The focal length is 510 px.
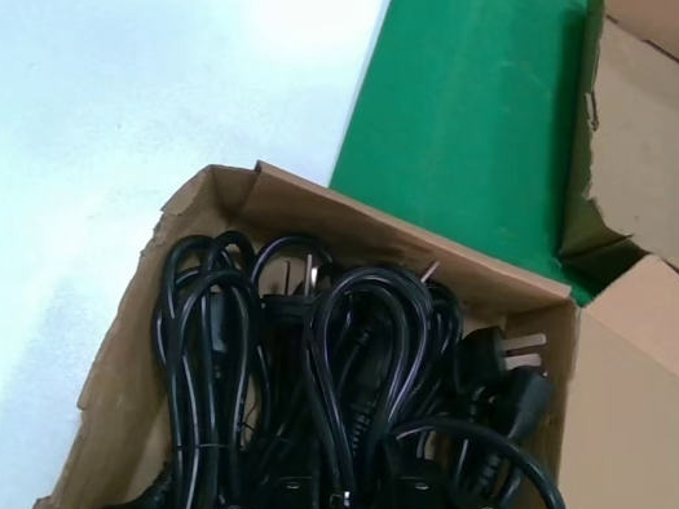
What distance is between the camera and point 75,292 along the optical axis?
0.238 meters

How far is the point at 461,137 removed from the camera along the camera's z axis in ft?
1.142

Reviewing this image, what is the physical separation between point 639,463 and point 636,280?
0.100 meters

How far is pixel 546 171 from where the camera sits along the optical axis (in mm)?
368

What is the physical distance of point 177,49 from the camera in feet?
0.970

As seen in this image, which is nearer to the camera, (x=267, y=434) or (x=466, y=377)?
(x=267, y=434)

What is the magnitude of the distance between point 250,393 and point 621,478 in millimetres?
199

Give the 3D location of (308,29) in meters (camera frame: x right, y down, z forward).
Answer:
(-0.021, -0.147, 0.334)

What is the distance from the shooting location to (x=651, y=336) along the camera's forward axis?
29.9cm

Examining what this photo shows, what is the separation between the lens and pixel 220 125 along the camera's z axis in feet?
0.957

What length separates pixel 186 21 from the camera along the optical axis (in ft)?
0.995

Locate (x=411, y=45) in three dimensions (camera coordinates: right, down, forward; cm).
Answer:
(5.0, -14.4, 35.6)

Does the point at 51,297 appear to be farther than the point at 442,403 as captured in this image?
No

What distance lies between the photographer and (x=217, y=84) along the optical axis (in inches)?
11.76

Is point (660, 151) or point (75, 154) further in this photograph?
point (660, 151)

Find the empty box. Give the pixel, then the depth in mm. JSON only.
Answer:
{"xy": [649, 125], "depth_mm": 424}

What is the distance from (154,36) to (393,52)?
0.155 metres

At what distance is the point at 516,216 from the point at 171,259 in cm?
22.9
